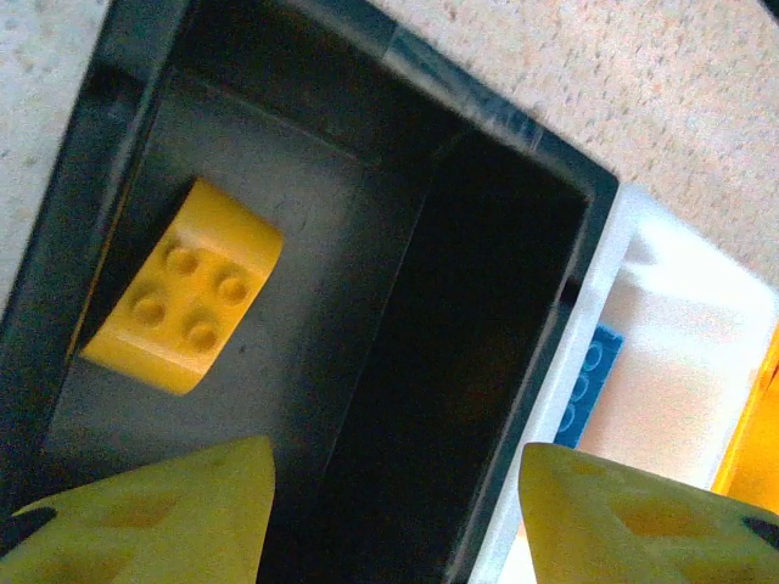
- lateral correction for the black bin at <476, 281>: right
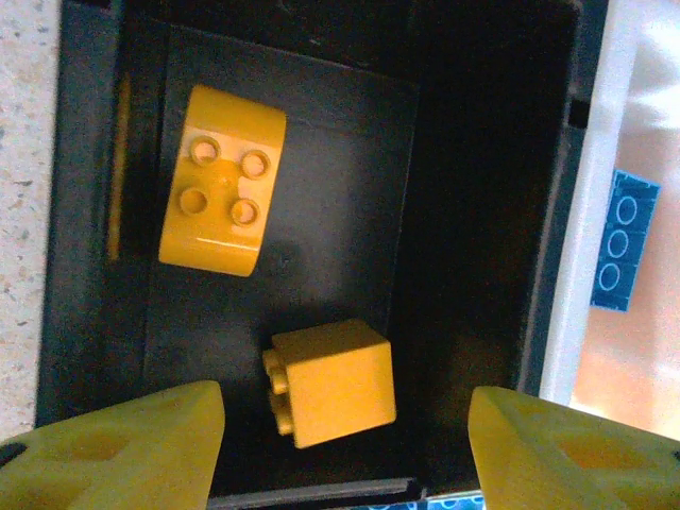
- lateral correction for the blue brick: right
